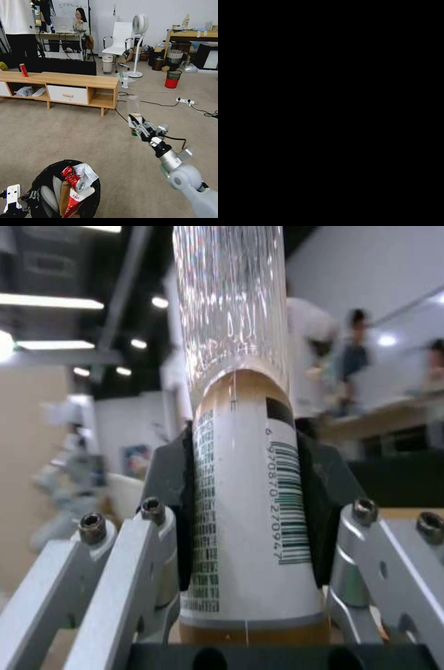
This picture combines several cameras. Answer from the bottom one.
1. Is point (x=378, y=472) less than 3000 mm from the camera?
Yes.
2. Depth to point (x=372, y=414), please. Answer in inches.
84.8 in.
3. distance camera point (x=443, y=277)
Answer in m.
3.242 m.
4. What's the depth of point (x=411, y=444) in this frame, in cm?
225.3 cm.
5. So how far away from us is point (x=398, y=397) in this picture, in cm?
205.7 cm.
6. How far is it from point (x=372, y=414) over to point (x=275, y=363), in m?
2.289 m.
